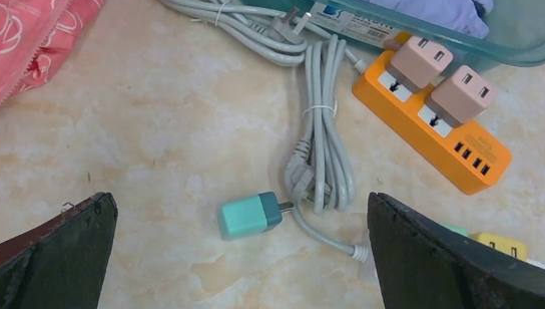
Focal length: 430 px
From this vantage point, how far off is the surface at <245, 26>? Tell me briefly.
Somewhere near 41.4 centimetres.
Who's closer to the camera, the surface at <149, 308> or the surface at <530, 39>? Answer in a sentence.
It looks like the surface at <149, 308> is nearer.
The surface at <9, 245> or the surface at <487, 52>: which one is farther away from the camera? Answer in a sentence.
The surface at <487, 52> is more distant.
Under 21 centimetres from the camera, the surface at <342, 210>? True or false?
False.
Between the surface at <149, 308> and the surface at <302, 214>, what's the distance? Tell me briefly.
Looks like 15.0 centimetres.
Taking depth into account, what's the distance between the surface at <245, 26> and the surface at <9, 245>? Answer in a sentence.
I'd say 35.4 centimetres.
Estimate the distance from the camera to the surface at <302, 214>. Answer in a sentence.
It's about 39.0 centimetres away.
what is distance between the surface at <530, 39> and the surface at <342, 210>
Answer in a sentence.
I'd say 26.7 centimetres.
